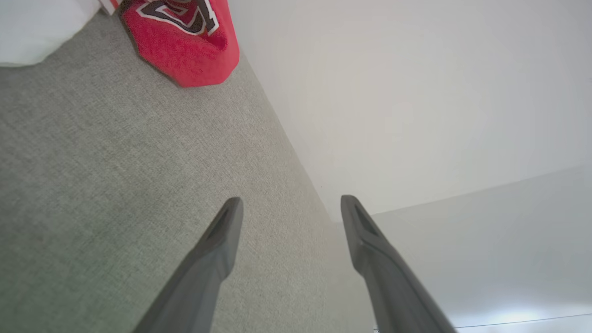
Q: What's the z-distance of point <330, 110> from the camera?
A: Roughly 24.8in.
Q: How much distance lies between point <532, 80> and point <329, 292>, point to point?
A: Roughly 25.1in.
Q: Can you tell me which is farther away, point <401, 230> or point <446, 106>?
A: Point <401, 230>.
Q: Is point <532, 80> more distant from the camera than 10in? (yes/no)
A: Yes.
